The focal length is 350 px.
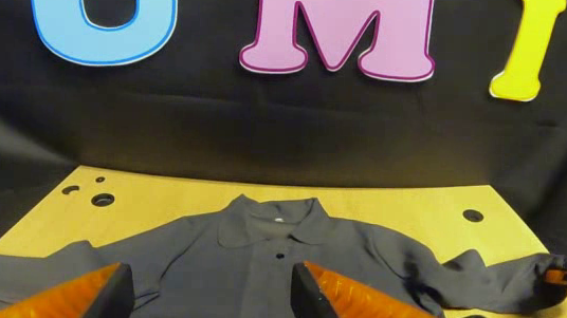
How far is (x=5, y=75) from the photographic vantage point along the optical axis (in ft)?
1.76

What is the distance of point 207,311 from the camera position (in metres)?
0.46

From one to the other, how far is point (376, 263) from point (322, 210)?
0.18 meters

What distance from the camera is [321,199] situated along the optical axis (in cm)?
77.4

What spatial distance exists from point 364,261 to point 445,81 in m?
0.42

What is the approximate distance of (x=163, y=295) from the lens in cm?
47.5

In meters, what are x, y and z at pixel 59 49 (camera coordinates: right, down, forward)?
(-0.420, -0.232, 0.507)

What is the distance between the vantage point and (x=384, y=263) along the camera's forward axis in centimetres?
58.1

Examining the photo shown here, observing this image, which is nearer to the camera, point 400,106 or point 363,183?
point 400,106

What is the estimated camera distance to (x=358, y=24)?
53.4cm

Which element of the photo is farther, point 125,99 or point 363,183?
point 363,183

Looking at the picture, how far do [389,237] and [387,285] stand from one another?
0.15 meters

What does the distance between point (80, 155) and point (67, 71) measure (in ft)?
0.88

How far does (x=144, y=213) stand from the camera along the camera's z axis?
650 millimetres

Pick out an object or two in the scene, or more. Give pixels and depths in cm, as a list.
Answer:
- grey button-up shirt (217, 301): 48.2 cm

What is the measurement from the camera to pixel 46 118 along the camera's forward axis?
0.63 meters

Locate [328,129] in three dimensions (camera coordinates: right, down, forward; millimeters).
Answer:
(93, -66, 683)

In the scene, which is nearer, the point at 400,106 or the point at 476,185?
the point at 400,106
